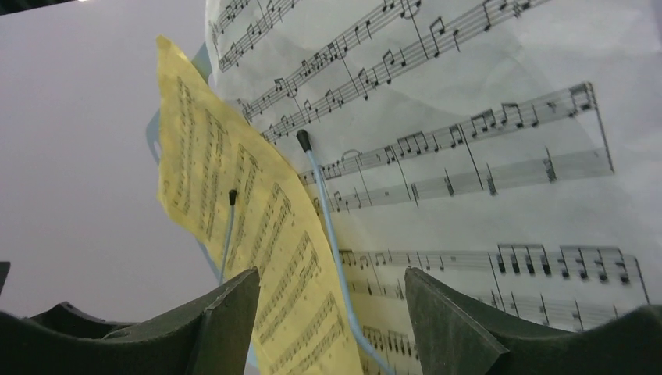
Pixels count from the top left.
**Question:** Is pixel (471, 248) farther from the camera than pixel (370, 238)?
**Answer:** nope

**Question:** Range to pixel (160, 16)?
**Answer:** approx. 559mm

**Question:** Depth to pixel (541, 316), please.
**Answer:** approx. 128mm

**Question:** Which is the far one, pixel (214, 191) or pixel (437, 269)?
**Answer:** pixel (214, 191)

**Question:** What depth does the camera see pixel (533, 98) at?
**Answer:** approx. 110mm

